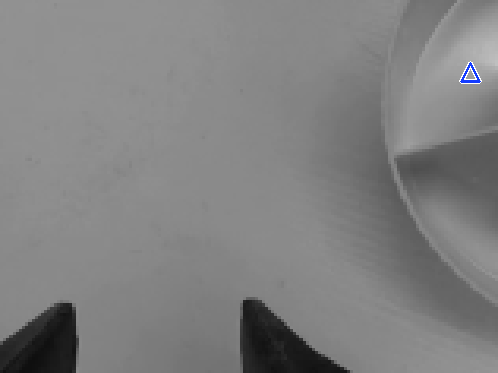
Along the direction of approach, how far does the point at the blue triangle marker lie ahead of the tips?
12.5 cm

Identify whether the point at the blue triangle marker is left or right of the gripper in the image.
right

